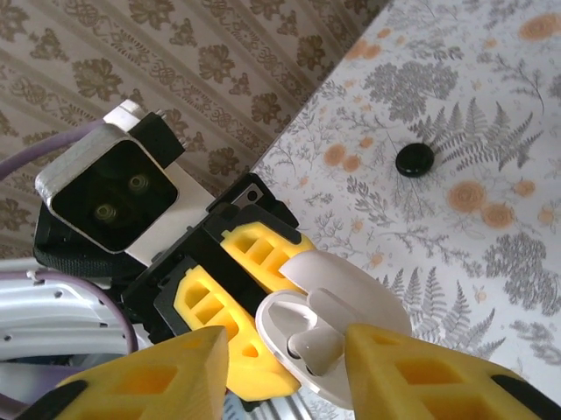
Please determine how far apart the spot at pixel (72, 328) and the earbud seen at (316, 346) are. I need it in cm. No need to be exact. Say it as you would aloud.
Answer: Thirty-six centimetres.
Give me the depth of the earbud seen at (316, 346). I need it in cm. No need to be exact. Say it as you would aloud.
Answer: Ten centimetres.
is the open case seen at (351, 280) closer than 20 centimetres to the camera
Answer yes or no.
Answer: Yes.
